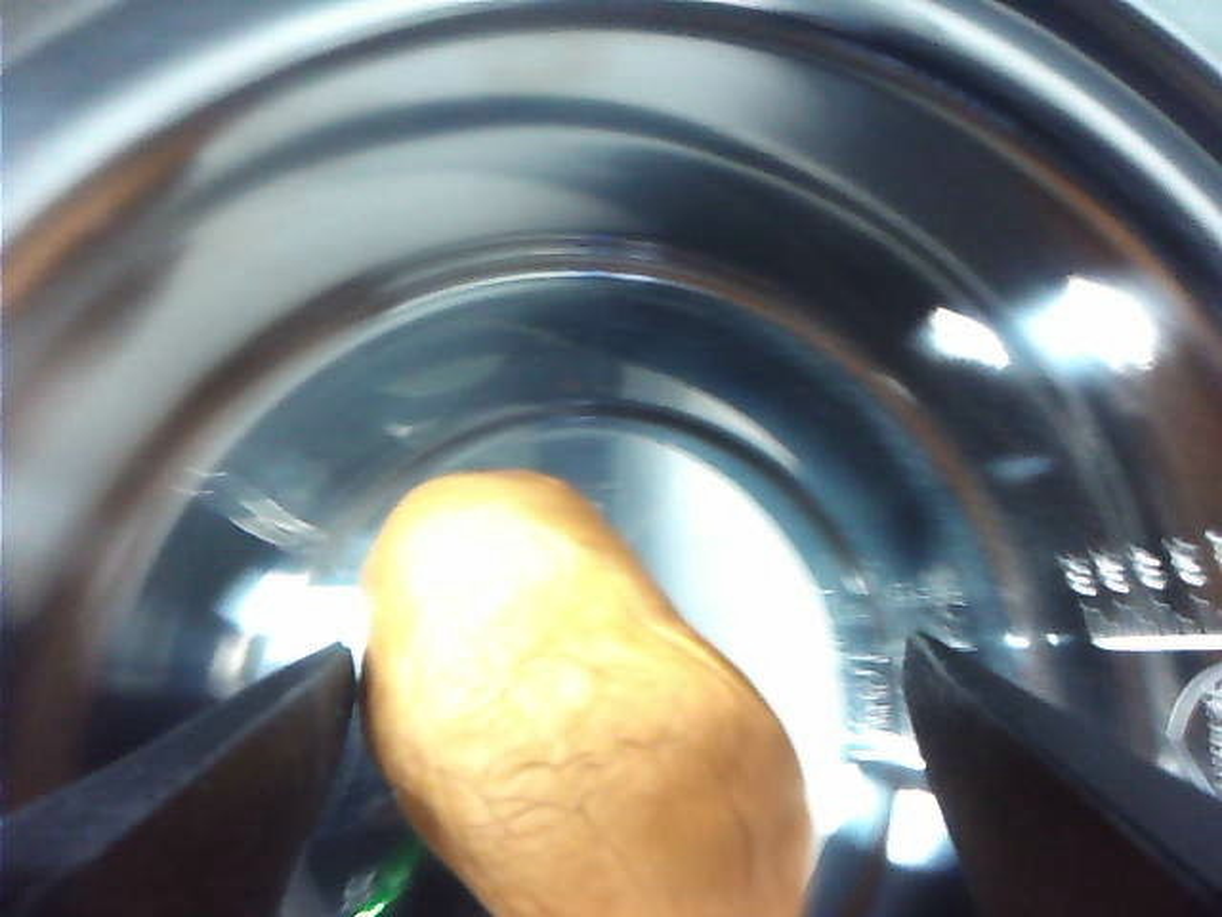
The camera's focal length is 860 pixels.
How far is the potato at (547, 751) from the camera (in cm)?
11.0
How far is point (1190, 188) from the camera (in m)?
0.122
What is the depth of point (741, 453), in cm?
20.6
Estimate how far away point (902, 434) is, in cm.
18.1
